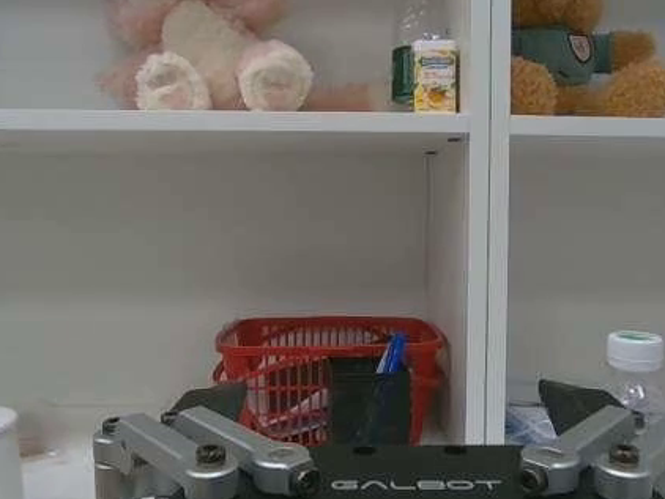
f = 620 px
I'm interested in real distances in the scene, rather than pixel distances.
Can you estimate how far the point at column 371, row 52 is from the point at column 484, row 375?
Around 443 millimetres, point to point.
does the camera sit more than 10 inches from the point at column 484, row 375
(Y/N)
Y.
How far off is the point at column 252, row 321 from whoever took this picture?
The depth is 791 millimetres.
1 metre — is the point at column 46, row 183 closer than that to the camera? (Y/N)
Y.
